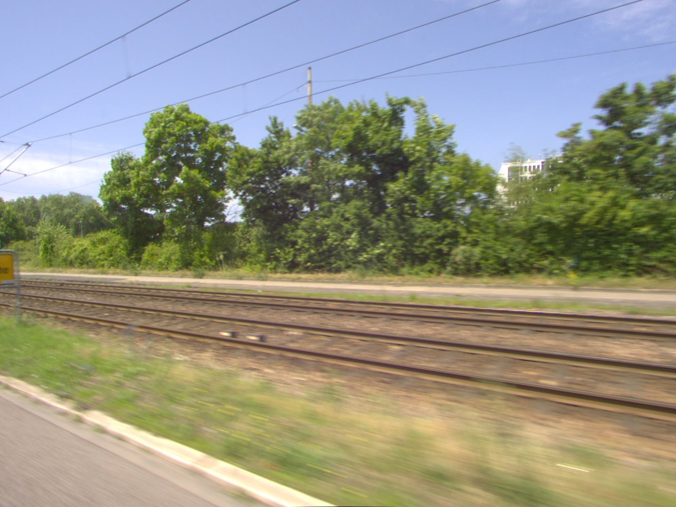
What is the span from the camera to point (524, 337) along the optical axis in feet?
22.7

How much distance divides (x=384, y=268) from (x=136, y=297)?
1072cm

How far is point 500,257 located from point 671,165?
6.22 metres

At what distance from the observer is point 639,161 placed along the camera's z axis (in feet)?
47.0

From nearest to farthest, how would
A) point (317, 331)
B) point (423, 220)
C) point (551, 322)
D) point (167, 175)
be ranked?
1. point (317, 331)
2. point (551, 322)
3. point (423, 220)
4. point (167, 175)

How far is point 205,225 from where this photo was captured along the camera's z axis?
30218mm

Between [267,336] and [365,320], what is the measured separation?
2320 millimetres

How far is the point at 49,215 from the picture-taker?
44.2 metres

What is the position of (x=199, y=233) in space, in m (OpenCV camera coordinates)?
(-9.32, -1.28, 28.09)

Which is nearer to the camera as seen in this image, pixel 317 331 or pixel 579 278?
pixel 317 331

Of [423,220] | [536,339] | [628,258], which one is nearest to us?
[536,339]

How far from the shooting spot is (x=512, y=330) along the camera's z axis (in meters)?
7.60

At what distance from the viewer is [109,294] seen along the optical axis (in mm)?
16004

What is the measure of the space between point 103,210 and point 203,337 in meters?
32.0

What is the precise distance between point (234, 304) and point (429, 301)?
559 centimetres

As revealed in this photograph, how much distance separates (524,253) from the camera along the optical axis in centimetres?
1675

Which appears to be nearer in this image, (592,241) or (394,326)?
(394,326)

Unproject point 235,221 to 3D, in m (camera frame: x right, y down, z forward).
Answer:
(-7.75, -2.36, 31.70)

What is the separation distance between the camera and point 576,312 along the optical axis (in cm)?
897

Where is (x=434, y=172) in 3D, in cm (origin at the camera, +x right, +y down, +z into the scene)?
(424, -343, 1831)

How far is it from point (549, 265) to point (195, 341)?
1359 cm

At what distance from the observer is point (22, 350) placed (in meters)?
6.22

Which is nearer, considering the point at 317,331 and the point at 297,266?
the point at 317,331
